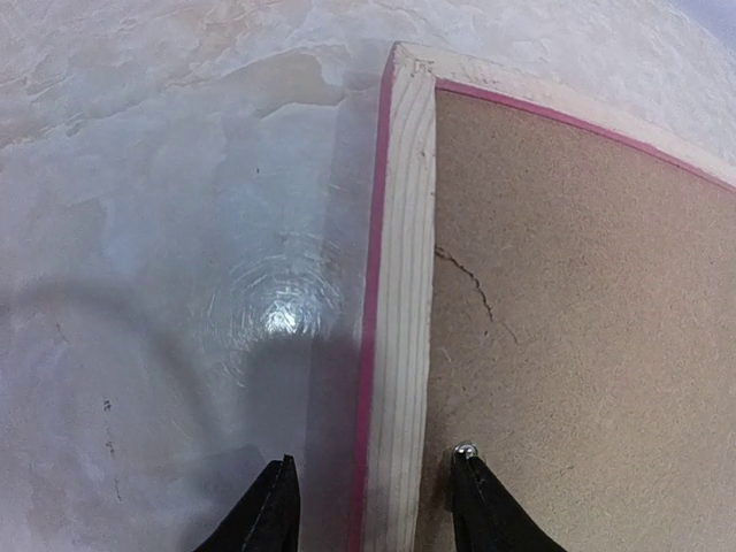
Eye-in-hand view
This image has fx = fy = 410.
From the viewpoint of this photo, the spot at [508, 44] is 15.4 cm away.
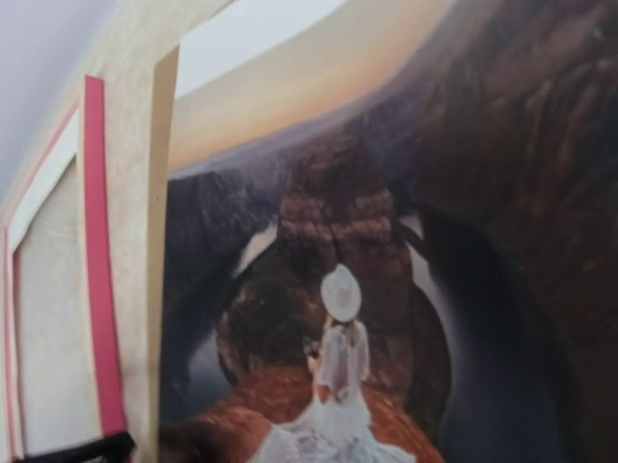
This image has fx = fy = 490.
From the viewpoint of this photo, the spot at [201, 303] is 27.3 cm away.
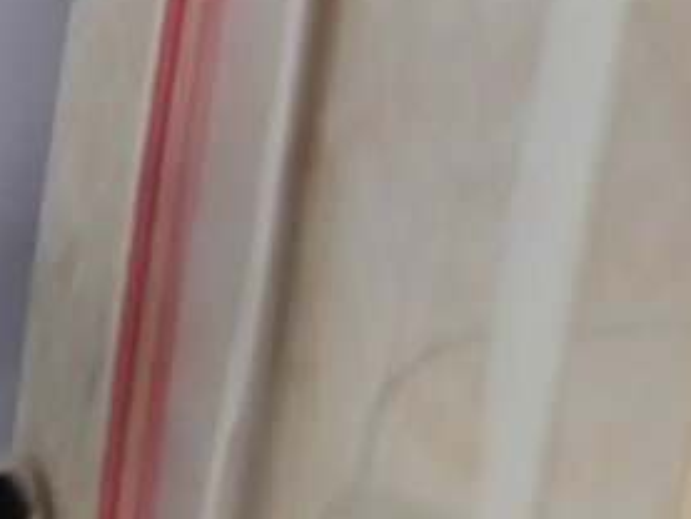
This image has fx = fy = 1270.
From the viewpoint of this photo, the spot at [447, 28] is 28.1 cm away.
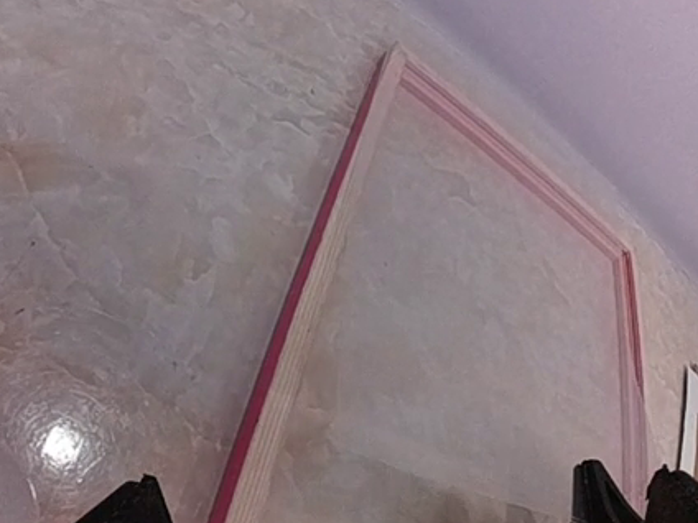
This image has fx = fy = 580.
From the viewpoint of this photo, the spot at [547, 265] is 47.3 cm away.
